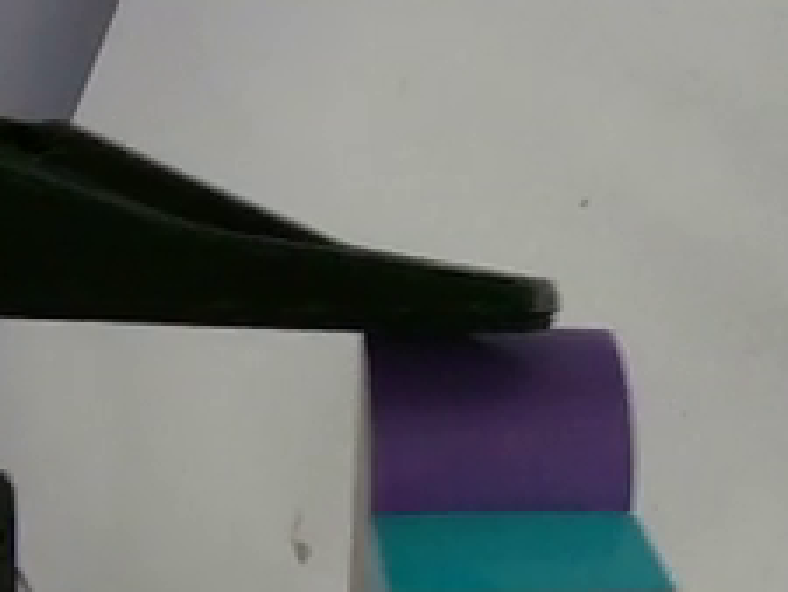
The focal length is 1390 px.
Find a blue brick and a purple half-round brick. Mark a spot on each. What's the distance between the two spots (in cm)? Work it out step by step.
Blue brick: at (450, 555), depth: about 14.8 cm
Purple half-round brick: at (481, 422), depth: about 15.6 cm
Difference across the image: about 1.5 cm
Depth difference = 15.6 - 14.8 = 0.8 cm
Straight-line distance = sqrt(difference across the image^2 + depth difference^2) = sqrt(1.5^2 + 0.8^2) = 1.7 cm
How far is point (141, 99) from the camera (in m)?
0.603
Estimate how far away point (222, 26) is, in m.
0.562
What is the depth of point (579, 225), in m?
0.405
